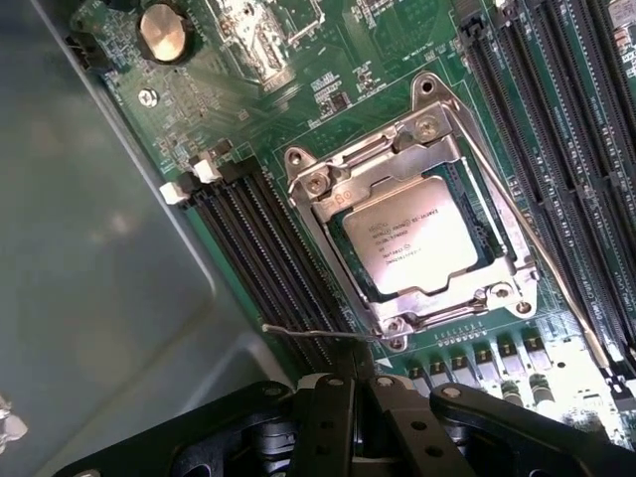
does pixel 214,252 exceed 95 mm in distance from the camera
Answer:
yep
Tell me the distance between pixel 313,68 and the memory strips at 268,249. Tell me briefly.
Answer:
Estimated: 76 mm.
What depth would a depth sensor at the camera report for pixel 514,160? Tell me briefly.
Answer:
That's 134 mm.
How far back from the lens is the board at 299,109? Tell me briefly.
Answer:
Depth: 151 mm.
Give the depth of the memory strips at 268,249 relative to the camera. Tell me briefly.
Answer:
That's 173 mm.
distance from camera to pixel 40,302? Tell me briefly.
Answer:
Estimated at 118 mm.
